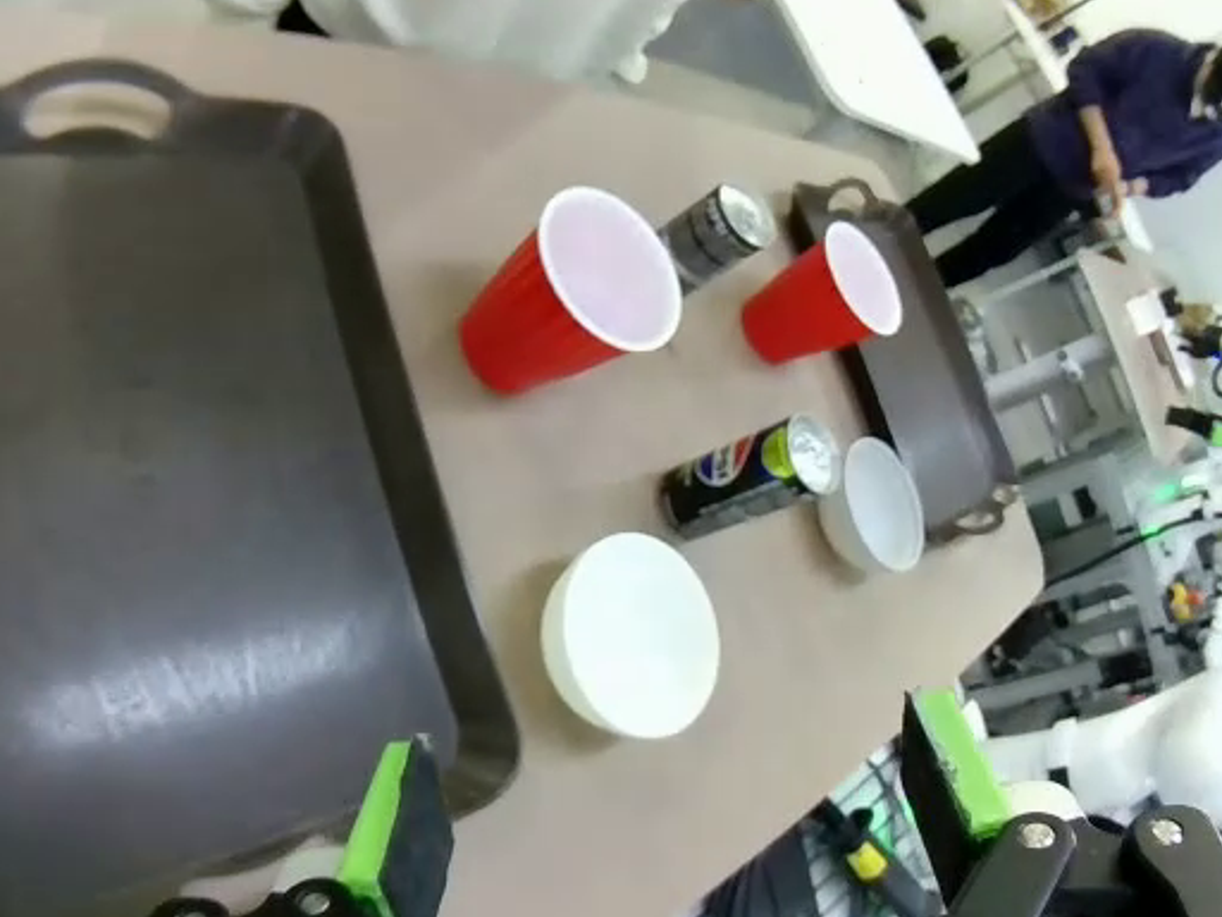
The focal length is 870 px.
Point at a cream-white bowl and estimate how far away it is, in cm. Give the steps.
Position in the image: (631, 636)
Opposite edges: (630, 533), (630, 739)
Span in pixels = 739 - 533 = 206 px
Real span ≈ 11.3 cm
Distance from the camera = focal length × real span / span in pixels = 870 × 11.3 / 206 = 47.7 cm
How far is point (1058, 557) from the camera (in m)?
2.388
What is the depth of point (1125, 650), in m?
2.290
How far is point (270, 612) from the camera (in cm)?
36.7
